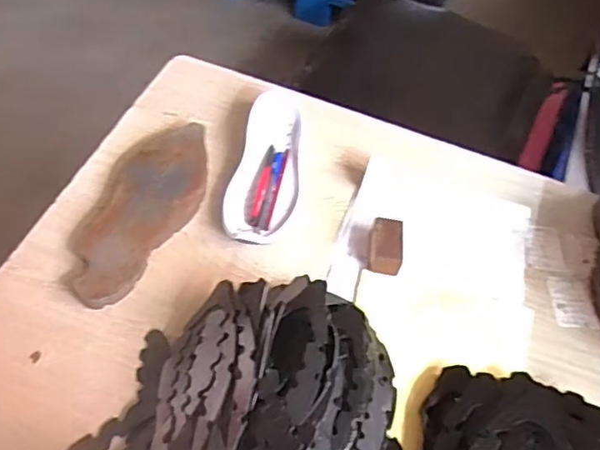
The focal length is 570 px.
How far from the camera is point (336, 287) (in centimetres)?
70.1

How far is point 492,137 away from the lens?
1655 mm

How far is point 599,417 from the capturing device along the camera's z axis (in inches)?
24.02

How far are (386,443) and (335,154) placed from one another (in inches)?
15.71

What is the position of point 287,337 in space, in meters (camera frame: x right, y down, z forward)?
(-0.013, 0.108, 0.549)

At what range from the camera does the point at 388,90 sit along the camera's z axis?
1712mm

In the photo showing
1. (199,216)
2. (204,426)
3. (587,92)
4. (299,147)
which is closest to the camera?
(204,426)

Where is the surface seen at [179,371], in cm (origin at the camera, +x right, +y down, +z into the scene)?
(-12.6, 15.3, 59.3)

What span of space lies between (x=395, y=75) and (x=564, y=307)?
3.622ft

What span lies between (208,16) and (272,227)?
174.6 centimetres

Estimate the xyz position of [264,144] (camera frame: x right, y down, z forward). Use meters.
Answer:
(-0.050, -0.112, 0.800)

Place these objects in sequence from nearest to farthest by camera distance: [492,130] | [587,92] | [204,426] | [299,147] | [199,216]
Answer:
1. [204,426]
2. [199,216]
3. [299,147]
4. [587,92]
5. [492,130]

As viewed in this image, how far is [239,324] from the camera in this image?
0.58 m

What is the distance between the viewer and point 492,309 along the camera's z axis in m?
0.71

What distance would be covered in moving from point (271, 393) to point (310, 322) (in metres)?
0.08

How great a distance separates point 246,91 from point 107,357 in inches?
18.17

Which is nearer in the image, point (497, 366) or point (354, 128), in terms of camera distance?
point (497, 366)

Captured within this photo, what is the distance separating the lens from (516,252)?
2.561 ft

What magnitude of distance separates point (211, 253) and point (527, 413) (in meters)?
0.39

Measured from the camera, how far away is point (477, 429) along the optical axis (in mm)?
574

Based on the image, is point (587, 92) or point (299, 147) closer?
point (299, 147)

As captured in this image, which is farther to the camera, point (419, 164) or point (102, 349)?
point (419, 164)

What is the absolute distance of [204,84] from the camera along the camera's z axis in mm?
894
